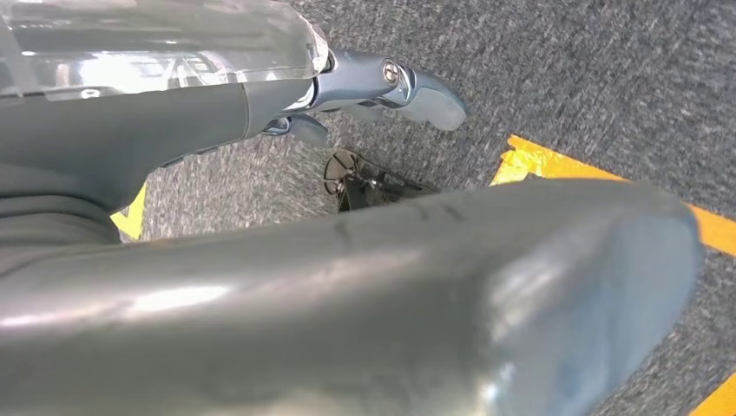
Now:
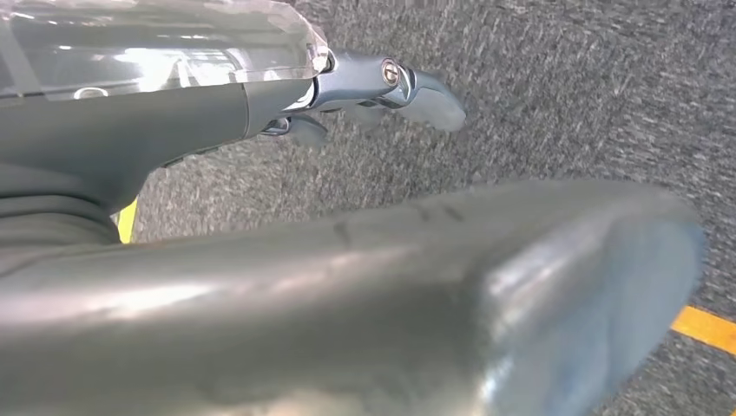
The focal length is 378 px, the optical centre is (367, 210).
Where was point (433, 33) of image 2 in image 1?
out of view
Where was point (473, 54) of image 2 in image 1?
out of view
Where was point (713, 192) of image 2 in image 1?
out of view
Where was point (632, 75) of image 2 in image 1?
out of view
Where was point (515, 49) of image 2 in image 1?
out of view
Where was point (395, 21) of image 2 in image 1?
out of view
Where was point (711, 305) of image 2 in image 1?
out of view
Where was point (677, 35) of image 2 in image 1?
out of view
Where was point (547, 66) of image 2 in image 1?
out of view
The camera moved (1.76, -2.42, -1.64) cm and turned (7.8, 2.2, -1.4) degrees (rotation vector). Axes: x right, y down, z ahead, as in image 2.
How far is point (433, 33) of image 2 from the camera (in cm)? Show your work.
Match in image 1: out of view, so can't triangulate
Depth ~ 41.5 cm
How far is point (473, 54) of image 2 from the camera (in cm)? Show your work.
Match in image 1: out of view, so can't triangulate
Depth ~ 40.6 cm
